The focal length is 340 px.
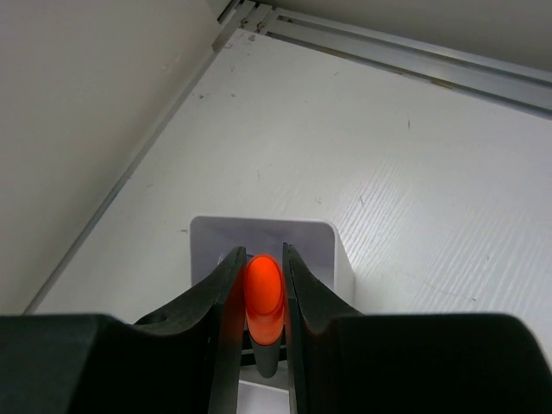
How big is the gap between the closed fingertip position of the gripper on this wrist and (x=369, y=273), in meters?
0.182

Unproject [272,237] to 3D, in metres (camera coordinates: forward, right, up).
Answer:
(0.209, -0.003, -0.017)

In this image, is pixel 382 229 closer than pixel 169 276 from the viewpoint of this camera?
Yes

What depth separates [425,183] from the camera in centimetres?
31.6

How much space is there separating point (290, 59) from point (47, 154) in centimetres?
29.4

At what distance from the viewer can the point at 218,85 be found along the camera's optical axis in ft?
1.422

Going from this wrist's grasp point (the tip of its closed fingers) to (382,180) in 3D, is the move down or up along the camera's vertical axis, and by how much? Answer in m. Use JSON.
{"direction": "up", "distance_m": 0.047}

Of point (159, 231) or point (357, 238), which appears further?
point (159, 231)

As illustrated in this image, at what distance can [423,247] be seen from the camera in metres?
0.298

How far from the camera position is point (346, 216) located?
328 mm

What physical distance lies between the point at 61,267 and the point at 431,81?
48.2cm

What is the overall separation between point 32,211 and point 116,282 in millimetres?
122

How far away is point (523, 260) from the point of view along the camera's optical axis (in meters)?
0.273

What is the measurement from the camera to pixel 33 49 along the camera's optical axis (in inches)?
12.20

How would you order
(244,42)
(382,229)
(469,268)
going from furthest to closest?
(244,42) > (382,229) > (469,268)

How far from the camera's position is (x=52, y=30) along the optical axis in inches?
12.41

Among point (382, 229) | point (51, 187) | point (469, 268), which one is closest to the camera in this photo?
point (469, 268)

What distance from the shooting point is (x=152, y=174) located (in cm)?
41.7

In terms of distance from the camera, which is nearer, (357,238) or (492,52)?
(357,238)

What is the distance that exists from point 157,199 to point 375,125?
10.22 inches

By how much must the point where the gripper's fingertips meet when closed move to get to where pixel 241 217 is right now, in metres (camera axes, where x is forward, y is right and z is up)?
(0.057, -0.016, 0.014)

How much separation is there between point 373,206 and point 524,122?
156mm

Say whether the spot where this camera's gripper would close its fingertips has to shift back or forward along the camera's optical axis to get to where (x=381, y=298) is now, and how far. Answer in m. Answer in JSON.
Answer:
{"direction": "forward", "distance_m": 0.145}

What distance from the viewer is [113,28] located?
1.178 feet

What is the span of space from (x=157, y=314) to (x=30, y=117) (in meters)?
0.354

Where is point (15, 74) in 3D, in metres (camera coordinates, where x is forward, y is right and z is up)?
(0.307, -0.239, 0.123)

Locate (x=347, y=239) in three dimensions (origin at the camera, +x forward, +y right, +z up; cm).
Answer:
(32.0, 6.5, -2.8)
